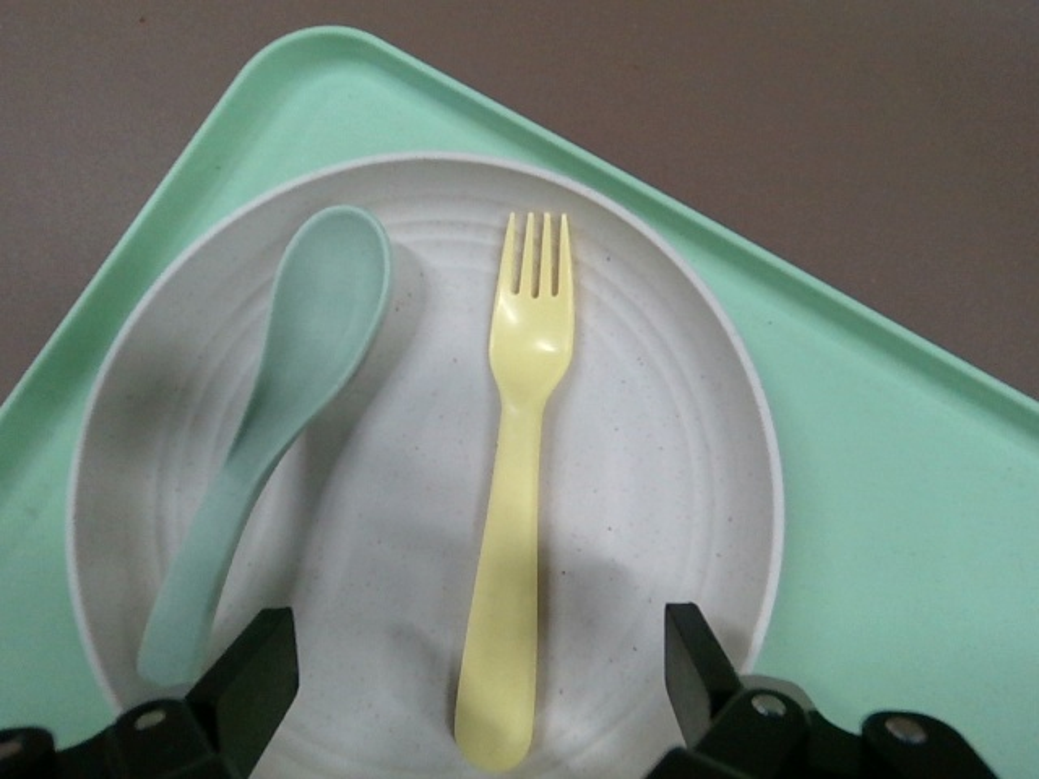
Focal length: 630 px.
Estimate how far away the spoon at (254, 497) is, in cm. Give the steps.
True size ≈ 13.8 cm
Edge pixels: (186, 682), (361, 209)
Size in the image = sqrt((361 - 186)^2 + (682 - 209)^2) = 504 px
Distance = focal length * true size / size in the image = 630 * 13.8 / 504 = 17.2 cm
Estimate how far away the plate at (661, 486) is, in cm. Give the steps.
True size ≈ 19.1 cm
Edge pixels: (75, 466), (778, 466)
Size in the image = 778 - 75 = 703 px
Distance = focal length * true size / size in the image = 630 * 19.1 / 703 = 17.1 cm
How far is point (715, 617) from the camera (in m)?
0.167
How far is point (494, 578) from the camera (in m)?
0.177
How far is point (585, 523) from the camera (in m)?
0.183
